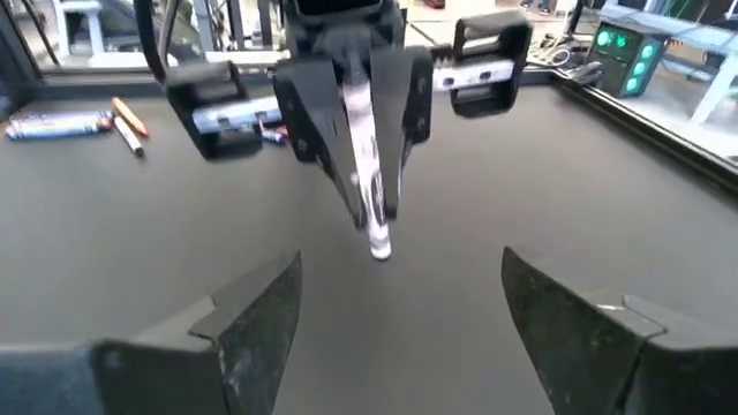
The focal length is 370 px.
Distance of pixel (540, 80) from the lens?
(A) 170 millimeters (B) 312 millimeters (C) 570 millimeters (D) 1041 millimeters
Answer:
C
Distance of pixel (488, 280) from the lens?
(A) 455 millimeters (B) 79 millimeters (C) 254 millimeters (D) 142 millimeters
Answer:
C
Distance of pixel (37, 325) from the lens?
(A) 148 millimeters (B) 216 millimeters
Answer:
B
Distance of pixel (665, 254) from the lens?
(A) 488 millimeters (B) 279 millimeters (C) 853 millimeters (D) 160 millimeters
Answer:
B
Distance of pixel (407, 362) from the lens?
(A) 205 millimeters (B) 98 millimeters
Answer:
A
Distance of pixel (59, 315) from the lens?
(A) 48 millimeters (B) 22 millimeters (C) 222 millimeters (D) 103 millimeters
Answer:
C
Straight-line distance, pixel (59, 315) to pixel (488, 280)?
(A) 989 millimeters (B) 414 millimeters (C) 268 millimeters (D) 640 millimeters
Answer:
C
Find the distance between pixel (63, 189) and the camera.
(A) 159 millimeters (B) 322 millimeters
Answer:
B
